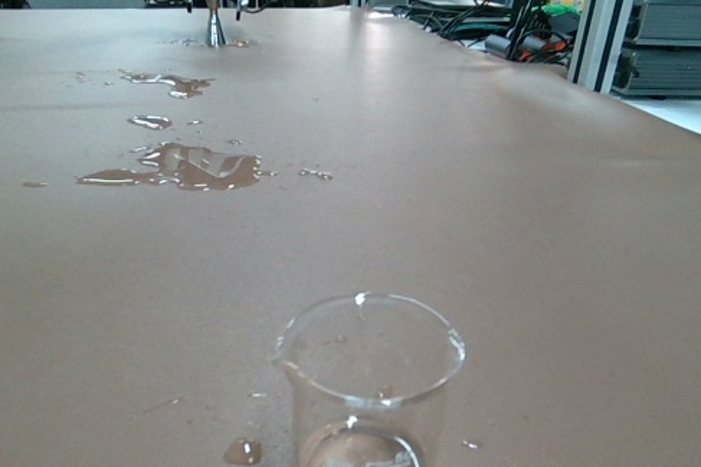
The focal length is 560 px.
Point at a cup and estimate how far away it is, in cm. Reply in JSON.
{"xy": [370, 359], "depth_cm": 24.8}
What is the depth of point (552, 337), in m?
0.264
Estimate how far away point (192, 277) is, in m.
0.303
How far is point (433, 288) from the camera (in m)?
0.299
